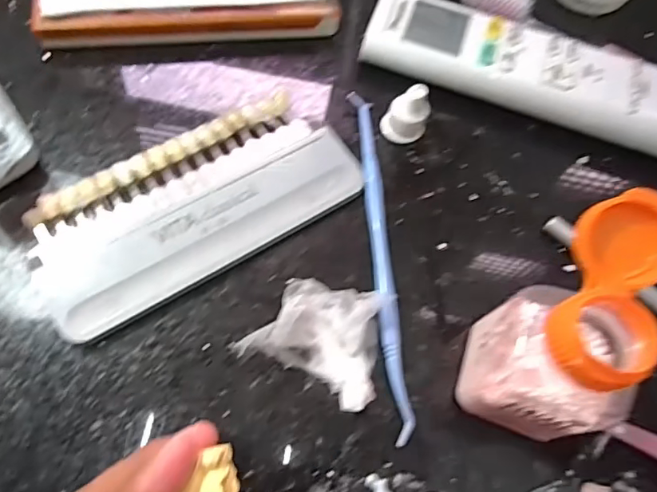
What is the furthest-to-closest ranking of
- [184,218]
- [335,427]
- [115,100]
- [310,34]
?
[310,34] > [115,100] > [184,218] > [335,427]

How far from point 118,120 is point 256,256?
0.100 meters

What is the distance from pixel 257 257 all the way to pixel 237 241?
12mm

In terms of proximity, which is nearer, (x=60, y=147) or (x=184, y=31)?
(x=60, y=147)

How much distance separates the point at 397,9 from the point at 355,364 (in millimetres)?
185

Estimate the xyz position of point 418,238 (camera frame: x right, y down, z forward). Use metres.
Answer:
(0.041, -0.003, 0.246)

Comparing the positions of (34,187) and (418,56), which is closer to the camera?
(34,187)

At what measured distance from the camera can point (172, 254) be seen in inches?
8.50

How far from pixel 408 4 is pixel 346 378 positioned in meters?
0.198

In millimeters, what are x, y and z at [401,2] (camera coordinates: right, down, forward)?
(37, -128, 283)

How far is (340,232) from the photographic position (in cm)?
24.1

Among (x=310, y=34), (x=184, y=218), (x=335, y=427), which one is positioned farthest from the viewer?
(x=310, y=34)

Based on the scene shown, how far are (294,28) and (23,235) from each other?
0.568 feet

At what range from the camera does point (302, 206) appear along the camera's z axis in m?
0.237

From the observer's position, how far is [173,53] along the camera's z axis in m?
0.269

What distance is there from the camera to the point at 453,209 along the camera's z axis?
0.256m

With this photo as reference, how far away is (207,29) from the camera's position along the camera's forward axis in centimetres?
27.0

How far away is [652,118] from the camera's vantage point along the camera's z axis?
270 mm

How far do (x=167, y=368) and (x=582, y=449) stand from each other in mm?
168

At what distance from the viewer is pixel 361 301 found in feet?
0.721

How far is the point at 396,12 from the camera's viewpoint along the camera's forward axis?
0.278 metres

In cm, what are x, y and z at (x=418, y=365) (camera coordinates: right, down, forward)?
(3.7, 5.0, 21.9)

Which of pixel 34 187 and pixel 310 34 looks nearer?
pixel 34 187
